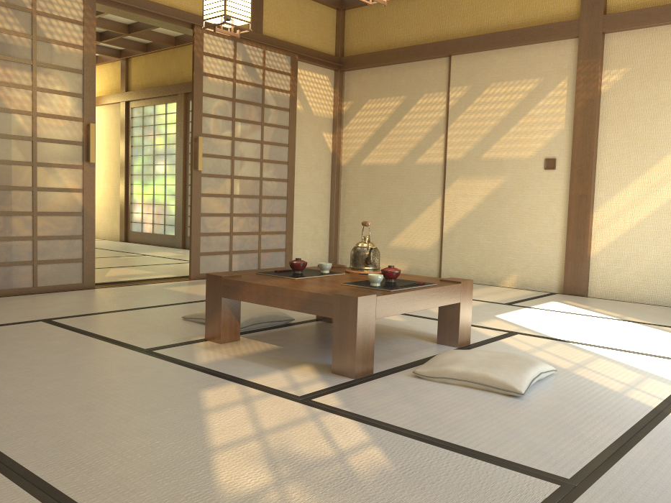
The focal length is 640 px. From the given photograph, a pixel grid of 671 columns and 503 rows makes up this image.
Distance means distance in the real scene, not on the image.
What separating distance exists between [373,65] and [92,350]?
15.9 feet

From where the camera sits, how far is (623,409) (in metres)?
2.40

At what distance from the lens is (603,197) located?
546 cm

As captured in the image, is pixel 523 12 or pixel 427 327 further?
pixel 523 12

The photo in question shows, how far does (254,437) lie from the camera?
78.2 inches

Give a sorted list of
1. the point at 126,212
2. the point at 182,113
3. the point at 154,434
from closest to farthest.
the point at 154,434
the point at 182,113
the point at 126,212

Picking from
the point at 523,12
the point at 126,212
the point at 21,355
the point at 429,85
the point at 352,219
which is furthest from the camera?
the point at 126,212

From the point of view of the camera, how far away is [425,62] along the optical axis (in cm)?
656

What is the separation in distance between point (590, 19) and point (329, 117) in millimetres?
2880

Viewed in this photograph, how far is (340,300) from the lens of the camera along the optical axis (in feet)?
8.91

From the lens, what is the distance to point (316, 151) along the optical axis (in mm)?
7071

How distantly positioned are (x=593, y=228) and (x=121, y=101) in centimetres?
752

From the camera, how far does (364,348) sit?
2.71 metres

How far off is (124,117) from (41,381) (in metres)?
8.28

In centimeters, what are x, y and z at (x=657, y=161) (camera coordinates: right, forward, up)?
(259, 518, 73)

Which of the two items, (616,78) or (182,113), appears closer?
(616,78)

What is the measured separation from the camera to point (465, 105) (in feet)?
20.5

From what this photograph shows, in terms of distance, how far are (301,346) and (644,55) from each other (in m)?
3.91

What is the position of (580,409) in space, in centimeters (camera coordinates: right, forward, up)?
(91, 238, -59)

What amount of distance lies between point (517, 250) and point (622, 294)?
99 centimetres

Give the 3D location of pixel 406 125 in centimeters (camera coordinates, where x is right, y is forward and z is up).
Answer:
(75, 674, 133)

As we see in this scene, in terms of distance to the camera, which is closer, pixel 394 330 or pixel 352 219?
pixel 394 330

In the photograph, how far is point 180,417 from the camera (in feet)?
7.03
